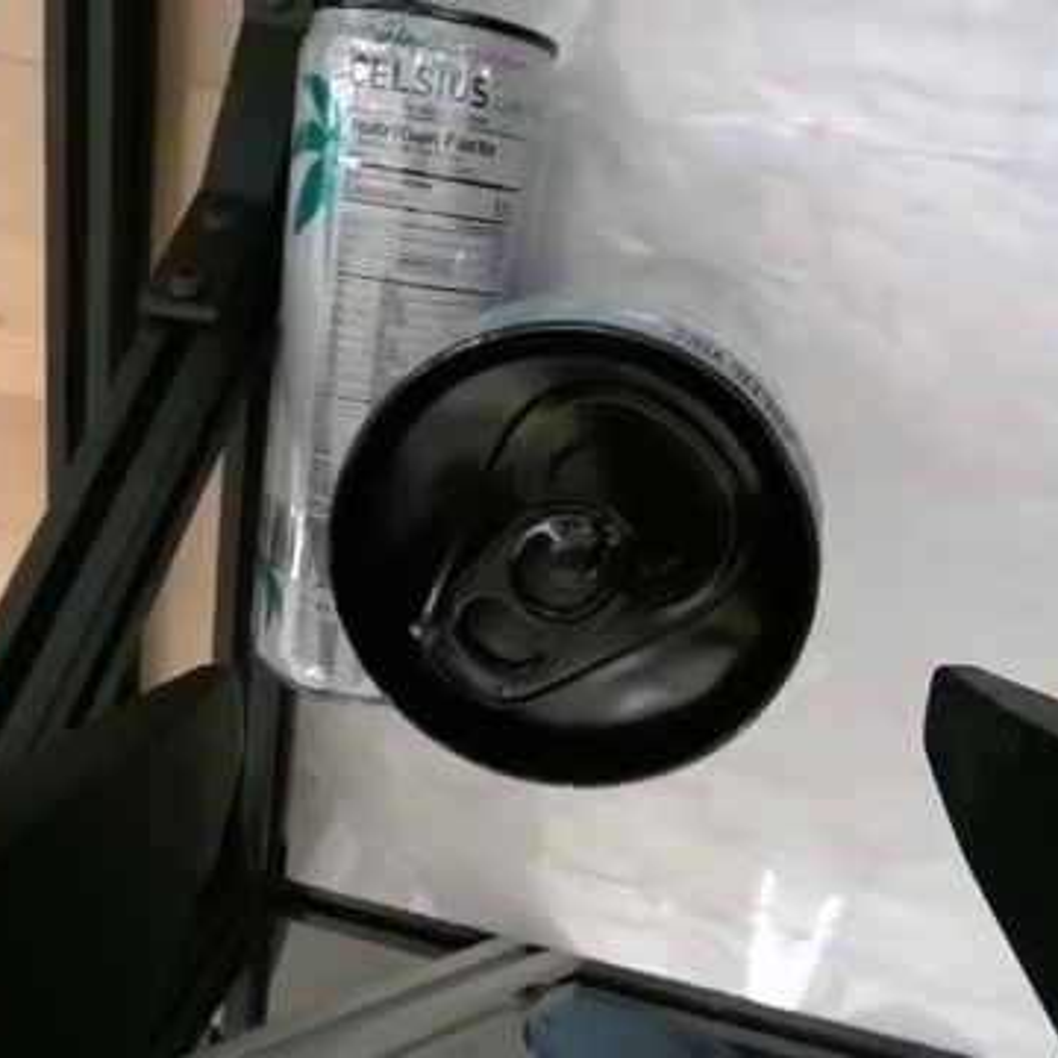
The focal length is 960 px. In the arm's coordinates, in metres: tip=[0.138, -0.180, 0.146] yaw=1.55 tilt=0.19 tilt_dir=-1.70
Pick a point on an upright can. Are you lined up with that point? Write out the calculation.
Upright can: pixel (568, 545)
Where the gripper would land: (577, 695)
Offset right in the picture ≈ -0.001 m
Offset up in the picture ≈ 0.019 m
Picture right, in the arm's axes = (cos(yaw), sin(yaw)) = (cos(1.55), sin(1.55)) = (0.021, 1.000)
Picture up, in the arm's axes = (-sin(yaw), cos(yaw)) = (-1.000, 0.021)
Move = offset right · picture right + offset up · picture up = -0.001 · (0.021, 1.000) + 0.019 · (-1.000, 0.021) = (-0.019, -0.001) m
Target = tip + move = (0.138, -0.180) + (-0.019, -0.001) = (0.119, -0.181) m
Distance to move = √((-0.019)² + (-0.001)²) = 0.019 m
Lined up (within 0.02 m)? 0.019 < 0.02, so yes
